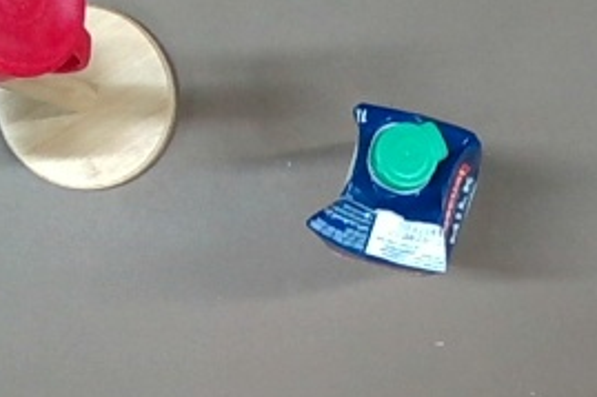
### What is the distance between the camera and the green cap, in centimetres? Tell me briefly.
I'd say 40.5 centimetres.

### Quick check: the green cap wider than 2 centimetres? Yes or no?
Yes

